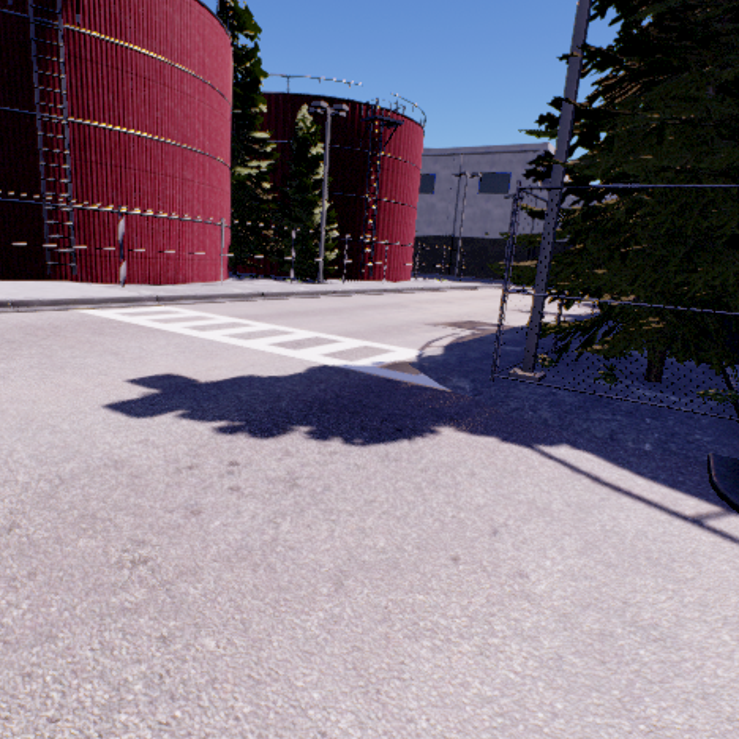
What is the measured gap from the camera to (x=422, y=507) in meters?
4.22

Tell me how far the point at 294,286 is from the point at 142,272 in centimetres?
813

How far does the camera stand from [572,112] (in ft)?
26.4

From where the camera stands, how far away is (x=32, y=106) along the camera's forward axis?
1816 centimetres

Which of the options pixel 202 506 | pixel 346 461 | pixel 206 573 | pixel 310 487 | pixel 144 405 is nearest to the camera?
pixel 206 573

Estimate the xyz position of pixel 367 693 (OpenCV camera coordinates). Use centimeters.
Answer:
(-1, 154, 236)

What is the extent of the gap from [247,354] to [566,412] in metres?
5.79

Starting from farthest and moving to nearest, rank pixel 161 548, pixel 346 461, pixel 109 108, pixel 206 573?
pixel 109 108, pixel 346 461, pixel 161 548, pixel 206 573

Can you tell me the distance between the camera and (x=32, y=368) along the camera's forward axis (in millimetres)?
7492

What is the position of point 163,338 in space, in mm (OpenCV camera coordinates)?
(-4384, -643, 10615)

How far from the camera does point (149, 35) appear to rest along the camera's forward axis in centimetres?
2029

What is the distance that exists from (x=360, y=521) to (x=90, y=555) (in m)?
1.88

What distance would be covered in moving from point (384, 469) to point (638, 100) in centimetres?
817

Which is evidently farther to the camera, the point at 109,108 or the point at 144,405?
the point at 109,108

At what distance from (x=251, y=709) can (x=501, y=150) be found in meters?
67.6

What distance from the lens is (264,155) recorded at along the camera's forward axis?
110 ft

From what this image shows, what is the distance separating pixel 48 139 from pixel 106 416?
18067 millimetres

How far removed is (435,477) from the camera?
4828 millimetres

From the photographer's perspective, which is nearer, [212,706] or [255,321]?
[212,706]

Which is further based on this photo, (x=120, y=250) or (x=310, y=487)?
(x=120, y=250)

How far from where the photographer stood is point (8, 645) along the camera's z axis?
2447mm

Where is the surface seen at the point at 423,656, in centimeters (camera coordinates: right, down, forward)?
(28, 150, 263)

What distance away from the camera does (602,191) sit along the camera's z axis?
32.4ft
